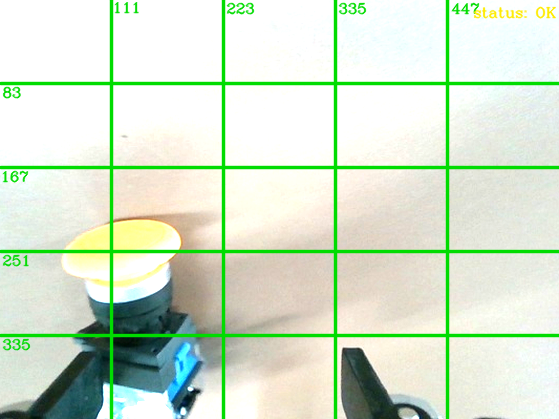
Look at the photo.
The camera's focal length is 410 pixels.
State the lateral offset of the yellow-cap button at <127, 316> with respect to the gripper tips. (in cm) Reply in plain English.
The lateral offset of the yellow-cap button at <127, 316> from the gripper fingertips is 3.0 centimetres left.

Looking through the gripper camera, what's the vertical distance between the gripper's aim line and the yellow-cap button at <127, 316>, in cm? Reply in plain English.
In the gripper frame, the yellow-cap button at <127, 316>'s up/down displacement from the approach line is 2.8 centimetres up.

